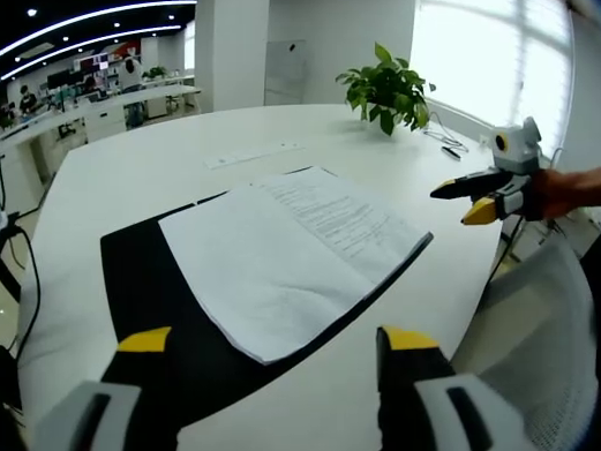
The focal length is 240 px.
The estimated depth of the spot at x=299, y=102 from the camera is 3.1 m.
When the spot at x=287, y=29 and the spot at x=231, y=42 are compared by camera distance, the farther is the spot at x=287, y=29.
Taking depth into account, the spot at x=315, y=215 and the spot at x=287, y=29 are 3.6 m apart.
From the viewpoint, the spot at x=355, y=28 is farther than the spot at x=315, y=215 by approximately 1.7 m.
